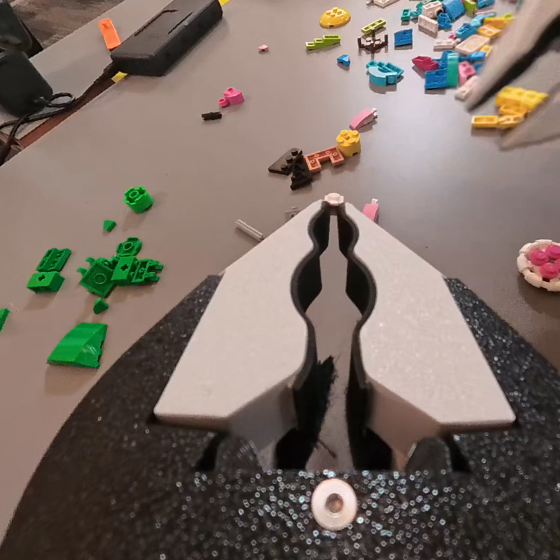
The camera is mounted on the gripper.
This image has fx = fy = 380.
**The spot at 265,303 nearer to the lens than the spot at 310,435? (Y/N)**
Y

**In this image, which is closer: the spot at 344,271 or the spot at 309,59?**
The spot at 344,271

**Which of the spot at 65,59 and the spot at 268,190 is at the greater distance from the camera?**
The spot at 65,59

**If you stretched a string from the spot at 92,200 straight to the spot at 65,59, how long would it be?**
27.9cm

